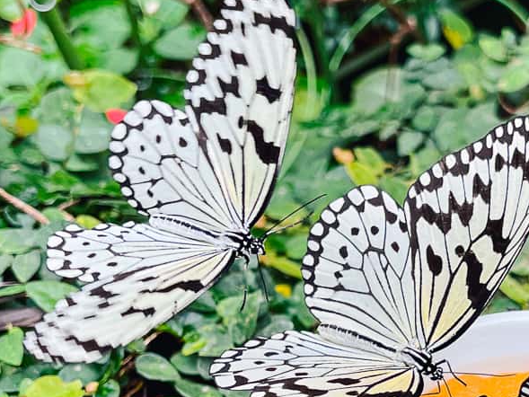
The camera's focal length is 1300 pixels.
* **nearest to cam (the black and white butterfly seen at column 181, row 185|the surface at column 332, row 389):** The surface at column 332, row 389.
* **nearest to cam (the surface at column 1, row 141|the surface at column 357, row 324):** The surface at column 357, row 324.
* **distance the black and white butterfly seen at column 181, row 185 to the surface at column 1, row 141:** 4.0 inches.
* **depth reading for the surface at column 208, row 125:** 14.5 inches.
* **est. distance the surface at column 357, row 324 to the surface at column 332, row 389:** 0.9 inches.
